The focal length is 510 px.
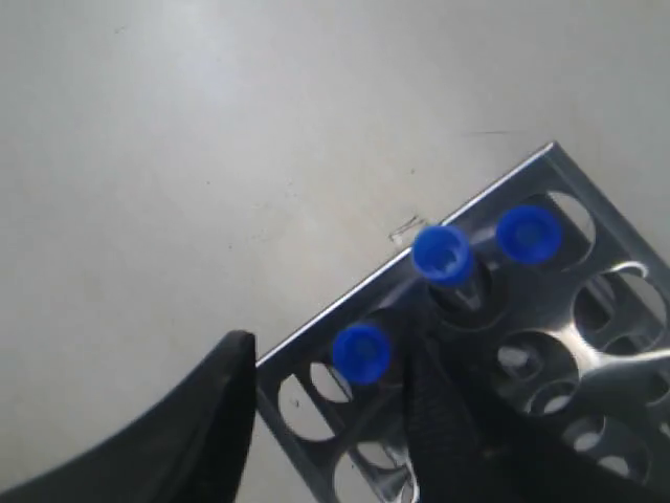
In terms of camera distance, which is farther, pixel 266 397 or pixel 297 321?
pixel 297 321

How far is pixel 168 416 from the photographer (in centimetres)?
8.0

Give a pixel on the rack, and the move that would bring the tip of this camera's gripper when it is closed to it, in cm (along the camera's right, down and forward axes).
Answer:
(570,183), offset (6.0, -4.3, 1.0)

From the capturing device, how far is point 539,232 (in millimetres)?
100

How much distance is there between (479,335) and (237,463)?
0.218 feet

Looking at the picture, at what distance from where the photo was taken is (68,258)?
25.8 cm

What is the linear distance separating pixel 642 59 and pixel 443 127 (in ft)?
0.27

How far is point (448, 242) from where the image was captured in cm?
10.3

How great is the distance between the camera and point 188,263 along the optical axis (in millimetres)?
244

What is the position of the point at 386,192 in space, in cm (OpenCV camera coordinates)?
(2.3, -1.7, 22.7)

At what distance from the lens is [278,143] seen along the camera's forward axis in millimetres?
240

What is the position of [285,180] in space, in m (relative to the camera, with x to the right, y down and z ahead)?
(-0.022, -0.023, 0.237)

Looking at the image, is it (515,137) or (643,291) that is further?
(515,137)

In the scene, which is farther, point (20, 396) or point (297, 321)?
point (20, 396)

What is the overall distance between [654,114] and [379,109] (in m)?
0.11

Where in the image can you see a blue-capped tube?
[362, 352]

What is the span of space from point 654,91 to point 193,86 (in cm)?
20.2

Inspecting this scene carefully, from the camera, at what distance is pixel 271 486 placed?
0.745 feet

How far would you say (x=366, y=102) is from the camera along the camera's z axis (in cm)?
23.3
